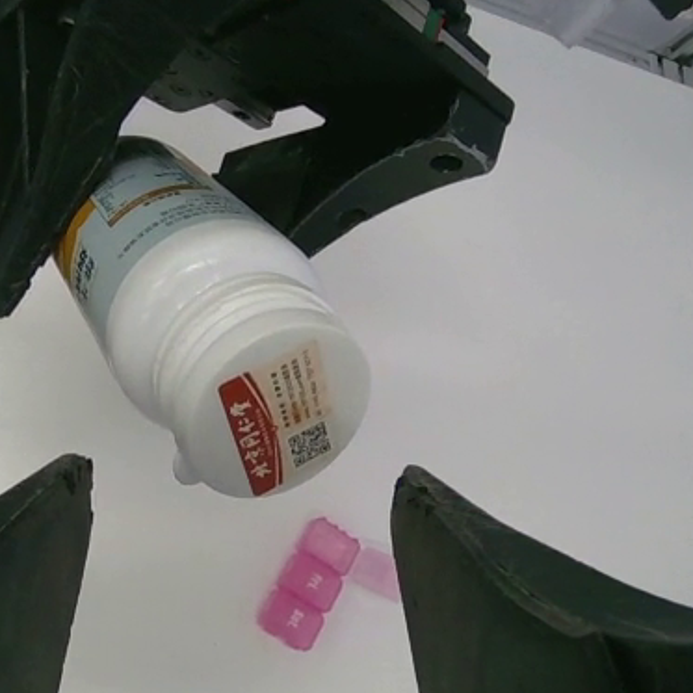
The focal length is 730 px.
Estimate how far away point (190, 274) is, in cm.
14.3
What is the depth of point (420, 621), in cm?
12.3
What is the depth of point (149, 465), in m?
0.494
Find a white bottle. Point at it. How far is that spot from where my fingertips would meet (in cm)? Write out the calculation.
Where the fingertips would meet: at (238, 477), depth ~ 14.9 cm
White bottle: at (222, 339), depth ~ 13.1 cm
Forward = object depth - fingertip depth = 13.1 - 14.9 = -1.8 cm
Right of the fingertips ~ -0.3 cm
Down from the fingertips ~ -2.7 cm
Distance = sqrt(forward**2 + right**2 + down**2) = sqrt((-1.8)**2 + (-0.3)**2 + (-2.7)**2) = 3.3 cm
